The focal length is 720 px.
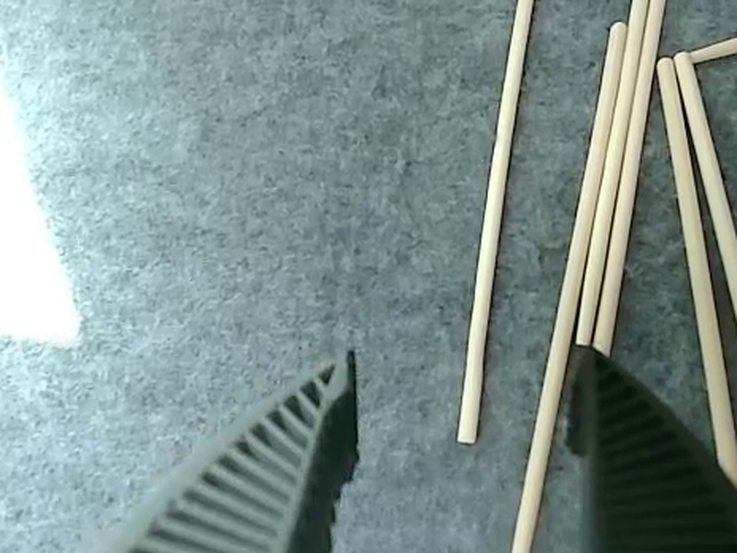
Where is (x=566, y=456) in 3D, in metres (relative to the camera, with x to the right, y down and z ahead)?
(0.062, 0.056, 0.223)

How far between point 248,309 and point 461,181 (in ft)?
0.288

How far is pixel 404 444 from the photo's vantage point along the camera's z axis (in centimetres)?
23.5

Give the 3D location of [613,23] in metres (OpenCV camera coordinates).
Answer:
(0.088, -0.091, 0.251)

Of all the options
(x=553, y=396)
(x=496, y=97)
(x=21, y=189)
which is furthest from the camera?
(x=21, y=189)

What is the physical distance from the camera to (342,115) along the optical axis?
266 millimetres

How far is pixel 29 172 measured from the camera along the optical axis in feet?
0.951

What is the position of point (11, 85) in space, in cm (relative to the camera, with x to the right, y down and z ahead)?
(-14.5, -7.8, 30.1)

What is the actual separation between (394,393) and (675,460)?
0.467 feet

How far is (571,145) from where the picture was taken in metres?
0.244

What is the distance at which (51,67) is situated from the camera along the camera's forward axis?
0.299 m

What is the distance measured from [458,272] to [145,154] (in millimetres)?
130

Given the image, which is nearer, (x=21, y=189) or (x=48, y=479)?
(x=48, y=479)

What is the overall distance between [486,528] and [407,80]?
158 millimetres

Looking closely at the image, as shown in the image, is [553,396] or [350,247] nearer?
[553,396]

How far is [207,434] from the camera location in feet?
0.824

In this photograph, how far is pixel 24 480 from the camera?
0.859 feet

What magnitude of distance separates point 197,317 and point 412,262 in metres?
0.079

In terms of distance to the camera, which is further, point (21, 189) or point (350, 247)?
point (21, 189)

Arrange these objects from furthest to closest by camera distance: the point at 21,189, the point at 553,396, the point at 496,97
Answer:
the point at 21,189 → the point at 496,97 → the point at 553,396

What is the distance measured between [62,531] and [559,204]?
0.203 meters

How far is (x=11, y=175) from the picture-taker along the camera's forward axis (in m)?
0.291

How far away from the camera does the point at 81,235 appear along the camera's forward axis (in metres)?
0.279
